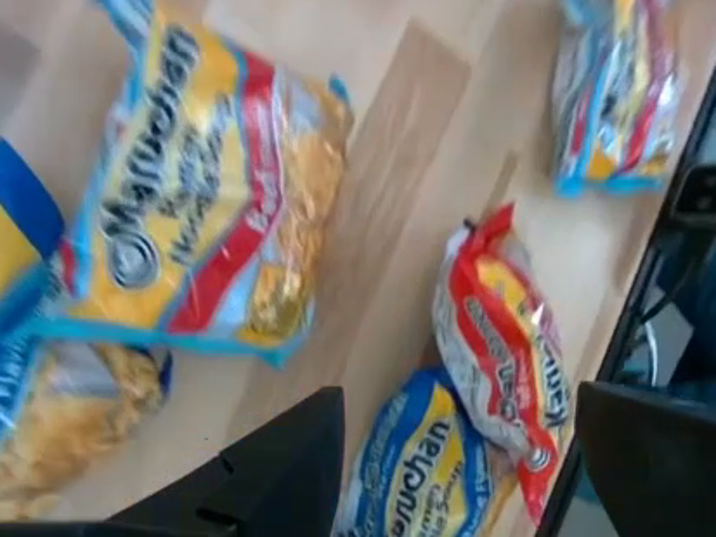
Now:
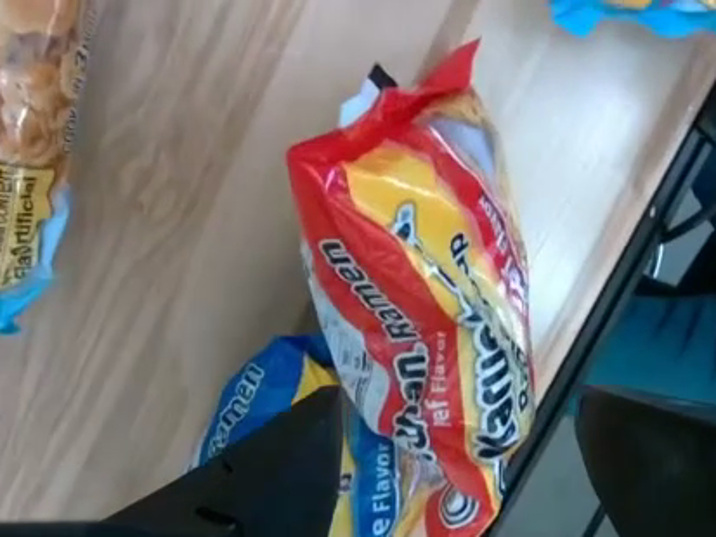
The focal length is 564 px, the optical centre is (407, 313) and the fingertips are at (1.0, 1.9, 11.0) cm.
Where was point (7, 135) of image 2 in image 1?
[306, 261]
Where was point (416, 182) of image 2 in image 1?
[501, 272]
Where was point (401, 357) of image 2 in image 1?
[499, 367]
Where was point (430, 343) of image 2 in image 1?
[516, 356]
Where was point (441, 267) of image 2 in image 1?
[519, 314]
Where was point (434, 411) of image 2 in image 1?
[519, 398]
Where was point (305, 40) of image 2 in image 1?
[419, 210]
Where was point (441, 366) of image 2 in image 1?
[523, 369]
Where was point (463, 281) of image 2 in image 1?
[529, 323]
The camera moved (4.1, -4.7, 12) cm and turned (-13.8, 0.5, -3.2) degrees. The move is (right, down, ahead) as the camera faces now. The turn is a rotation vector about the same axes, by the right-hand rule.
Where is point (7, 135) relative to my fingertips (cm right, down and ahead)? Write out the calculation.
In image 1: (306, 261)
Lens distortion: small
Without the rotation = (306, 261) rotated by (13.8, -0.5, 3.2) degrees = (302, 112)
Shift in x = 302 - 7 = 295 px
Pixels from centre = 302 - 407 = -105 px
Depth = (focal length * move right - pixels from centre * move ahead) / shift = (564 * 4.1 - (-105) * 12) / 295 = (2312.4 - (-1260)) / 295 = 3572.4 / 295 = 12.1 cm
Right of the camera = (x - centre x) * depth / focal length = (7 - 407) * 12.1 / 564 = -8.6 cm
Down from the camera = (y - centre y) * depth / focal length = (135 - 313) * 12.1 / 564 = -3.8 cm
From the fingertips = (right, down, depth) - fingertips = (-8.6, -3.8, 12.1) - (1.0, 1.9, 11.0) = (-9.6, -5.7, 1.1) cm
Between the fingers? no
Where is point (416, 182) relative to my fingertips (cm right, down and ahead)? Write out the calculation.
In image 1: (501, 272)
Lens distortion: small
Without the rotation = (501, 272) rotated by (13.8, -0.5, 3.2) degrees = (506, 136)
Shift in x = 506 - 416 = 90 px
Pixels from centre = 506 - 407 = 99 px
Depth = (focal length * move right - pixels from centre * move ahead) / shift = (564 * 4.1 - 99 * 12) / 90 = (2312.4 - 1188) / 90 = 1124.4 / 90 = 12.5 cm
Right of the camera = (x - centre x) * depth / focal length = (416 - 407) * 12.5 / 564 = 0.2 cm
Down from the camera = (y - centre y) * depth / focal length = (182 - 313) * 12.5 / 564 = -2.9 cm
From the fingertips = (right, down, depth) - fingertips = (0.2, -2.9, 12.5) - (1.0, 1.9, 11.0) = (-0.8, -4.8, 1.5) cm
Between the fingers? no
